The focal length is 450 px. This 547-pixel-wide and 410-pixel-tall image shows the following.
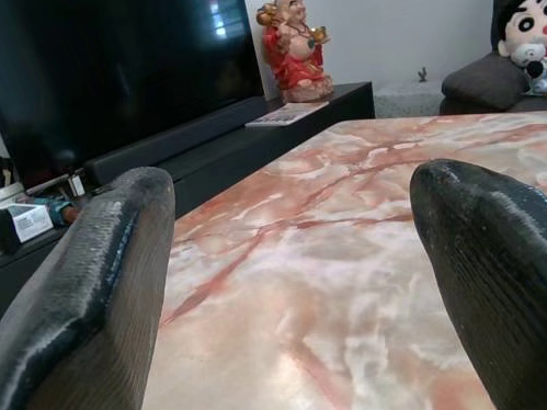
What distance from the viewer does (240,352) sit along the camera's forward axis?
0.279m

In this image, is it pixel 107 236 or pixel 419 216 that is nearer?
pixel 107 236

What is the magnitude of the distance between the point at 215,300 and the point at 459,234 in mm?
279

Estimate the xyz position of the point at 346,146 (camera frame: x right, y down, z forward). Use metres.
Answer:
(0.101, -0.083, 0.627)

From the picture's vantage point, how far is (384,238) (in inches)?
14.65

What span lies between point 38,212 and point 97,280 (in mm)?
1040

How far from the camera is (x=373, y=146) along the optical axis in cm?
60.0

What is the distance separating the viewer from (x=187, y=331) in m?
0.310

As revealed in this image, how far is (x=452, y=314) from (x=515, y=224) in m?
0.028

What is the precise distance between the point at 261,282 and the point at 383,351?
12.0 centimetres

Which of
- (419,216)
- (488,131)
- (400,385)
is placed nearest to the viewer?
(419,216)

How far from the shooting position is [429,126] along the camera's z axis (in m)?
0.627

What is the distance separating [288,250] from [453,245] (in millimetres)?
306

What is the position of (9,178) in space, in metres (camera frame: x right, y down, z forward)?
(-0.736, -0.076, 1.181)

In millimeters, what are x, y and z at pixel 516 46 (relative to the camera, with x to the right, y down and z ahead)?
(823, -538, 1558)

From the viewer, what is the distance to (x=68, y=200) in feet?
3.699

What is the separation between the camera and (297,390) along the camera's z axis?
24.4 centimetres

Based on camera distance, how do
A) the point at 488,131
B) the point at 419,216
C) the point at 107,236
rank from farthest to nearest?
the point at 488,131, the point at 419,216, the point at 107,236

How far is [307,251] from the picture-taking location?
0.379 meters

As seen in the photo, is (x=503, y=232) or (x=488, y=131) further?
(x=488, y=131)

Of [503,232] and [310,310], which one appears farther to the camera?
[310,310]

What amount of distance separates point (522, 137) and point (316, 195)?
0.246 m

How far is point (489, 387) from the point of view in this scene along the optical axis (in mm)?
78
